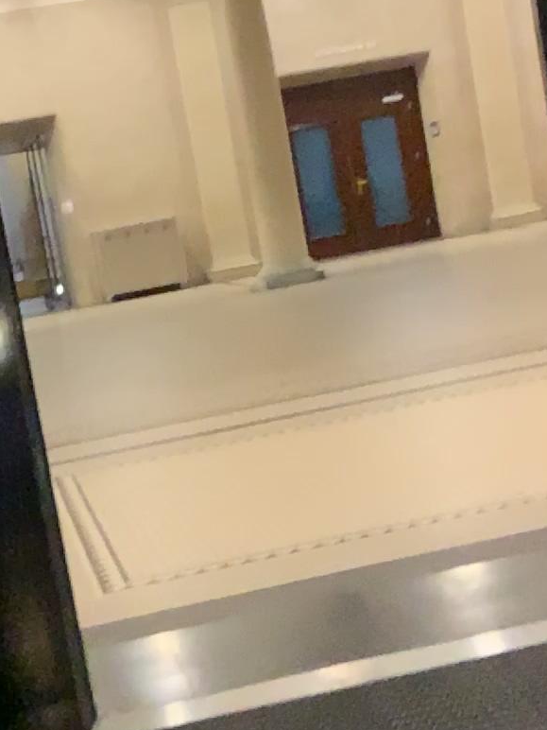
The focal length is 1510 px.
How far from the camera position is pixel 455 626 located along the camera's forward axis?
3927mm

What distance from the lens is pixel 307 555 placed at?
4.83m

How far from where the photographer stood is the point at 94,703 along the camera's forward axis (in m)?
3.69

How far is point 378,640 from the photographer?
3930 mm

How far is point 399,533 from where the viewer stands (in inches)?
194

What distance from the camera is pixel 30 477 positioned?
10.3 ft
